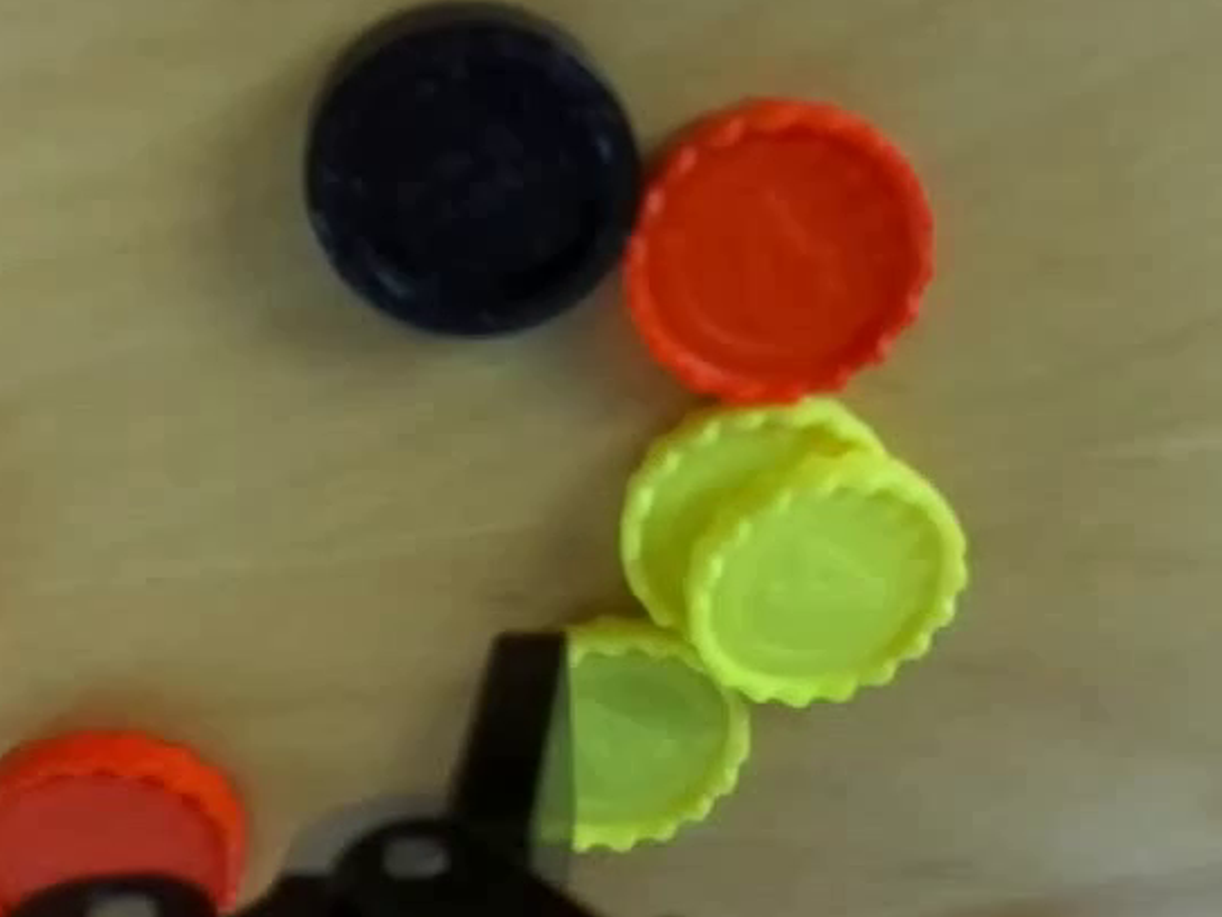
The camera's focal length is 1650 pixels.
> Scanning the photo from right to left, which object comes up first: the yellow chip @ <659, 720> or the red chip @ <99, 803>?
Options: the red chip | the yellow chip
the yellow chip
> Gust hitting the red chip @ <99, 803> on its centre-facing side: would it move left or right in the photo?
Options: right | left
left
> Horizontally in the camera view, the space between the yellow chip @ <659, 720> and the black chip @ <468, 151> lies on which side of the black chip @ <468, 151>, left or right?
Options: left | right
right
